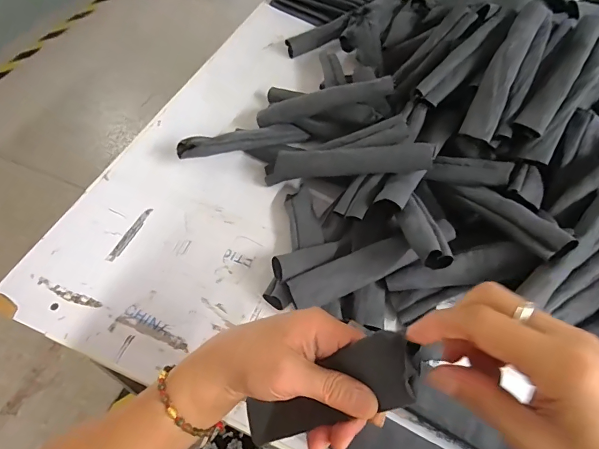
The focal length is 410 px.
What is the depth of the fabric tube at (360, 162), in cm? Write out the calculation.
Endpoints: (269, 173), (433, 156)
Physical span ≈ 19.6 cm
Span in pixels = sqrt((433 - 269)^2 + (173 - 156)^2) = 165 px
Distance from the camera = focal length * physical span / span in pixels = 410 * 19.6 / 165 = 48.7 cm
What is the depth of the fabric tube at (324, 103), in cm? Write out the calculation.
Endpoints: (257, 122), (393, 82)
Physical span ≈ 18.9 cm
Span in pixels = sqrt((393 - 257)^2 + (122 - 82)^2) = 142 px
Distance from the camera = focal length * physical span / span in pixels = 410 * 18.9 / 142 = 54.6 cm
